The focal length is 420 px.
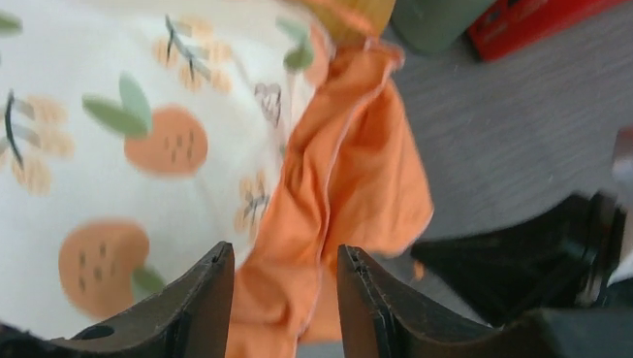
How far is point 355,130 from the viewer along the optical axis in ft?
0.84

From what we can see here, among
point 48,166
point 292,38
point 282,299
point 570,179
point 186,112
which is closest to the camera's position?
point 48,166

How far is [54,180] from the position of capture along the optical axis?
15.3 centimetres

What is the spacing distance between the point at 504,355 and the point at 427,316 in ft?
0.13

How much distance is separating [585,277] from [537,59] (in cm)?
33.3

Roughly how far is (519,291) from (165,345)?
0.860 feet

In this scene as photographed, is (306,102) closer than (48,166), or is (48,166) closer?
(48,166)

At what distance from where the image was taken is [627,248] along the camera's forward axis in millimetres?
219

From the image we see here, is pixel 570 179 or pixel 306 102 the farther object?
pixel 570 179

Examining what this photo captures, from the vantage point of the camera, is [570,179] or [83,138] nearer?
[83,138]

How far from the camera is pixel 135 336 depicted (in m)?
0.07

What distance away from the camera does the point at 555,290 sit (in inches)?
9.57

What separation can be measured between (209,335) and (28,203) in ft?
0.33

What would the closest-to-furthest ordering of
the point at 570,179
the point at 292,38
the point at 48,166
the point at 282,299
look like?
the point at 48,166 → the point at 282,299 → the point at 292,38 → the point at 570,179

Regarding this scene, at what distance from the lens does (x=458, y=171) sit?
16.66 inches

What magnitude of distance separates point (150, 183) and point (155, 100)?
0.04 m

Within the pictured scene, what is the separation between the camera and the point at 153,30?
0.20 meters

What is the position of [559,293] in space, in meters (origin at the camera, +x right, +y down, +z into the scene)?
(0.140, 0.066, 0.242)

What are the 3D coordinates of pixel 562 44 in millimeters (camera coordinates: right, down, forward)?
(284, -155, 501)

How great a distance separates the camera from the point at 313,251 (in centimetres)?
25.1

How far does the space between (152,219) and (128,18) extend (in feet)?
0.31

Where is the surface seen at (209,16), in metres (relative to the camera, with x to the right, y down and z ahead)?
(-0.055, -0.082, 0.214)

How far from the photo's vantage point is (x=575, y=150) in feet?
1.54
